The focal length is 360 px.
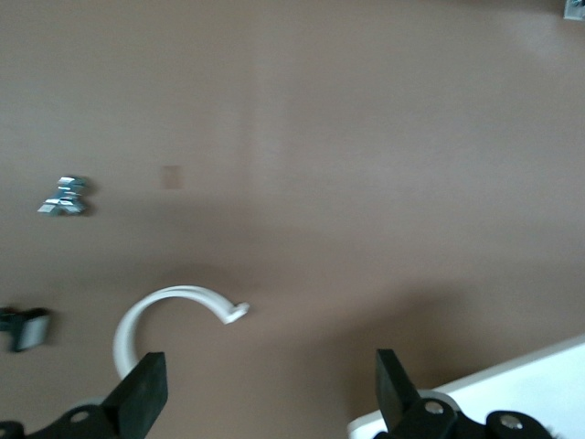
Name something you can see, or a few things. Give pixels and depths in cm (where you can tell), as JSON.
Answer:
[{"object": "drawer", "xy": [521, 389]}, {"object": "white curved strip", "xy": [143, 306], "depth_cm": 45.7}]

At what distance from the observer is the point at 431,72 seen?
45.2 cm

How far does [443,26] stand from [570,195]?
0.285 m

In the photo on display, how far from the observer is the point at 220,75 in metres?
0.440

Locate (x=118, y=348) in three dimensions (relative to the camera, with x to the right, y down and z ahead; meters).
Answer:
(-0.236, 0.168, 0.470)

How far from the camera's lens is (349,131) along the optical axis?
0.456 m

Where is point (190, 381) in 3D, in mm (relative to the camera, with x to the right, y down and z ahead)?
(-144, 218, 485)

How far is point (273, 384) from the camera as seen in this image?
492 mm

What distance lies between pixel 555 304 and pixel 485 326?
10.4 centimetres

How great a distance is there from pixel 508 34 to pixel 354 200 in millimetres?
290

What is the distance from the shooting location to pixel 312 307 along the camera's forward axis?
1.578 ft

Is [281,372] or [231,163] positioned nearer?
[231,163]

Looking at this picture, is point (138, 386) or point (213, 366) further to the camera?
point (213, 366)

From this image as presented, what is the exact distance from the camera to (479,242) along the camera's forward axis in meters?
0.481

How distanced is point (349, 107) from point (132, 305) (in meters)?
0.385

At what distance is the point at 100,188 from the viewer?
449 mm

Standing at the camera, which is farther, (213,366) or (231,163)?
(213,366)

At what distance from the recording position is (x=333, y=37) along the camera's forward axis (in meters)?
0.442
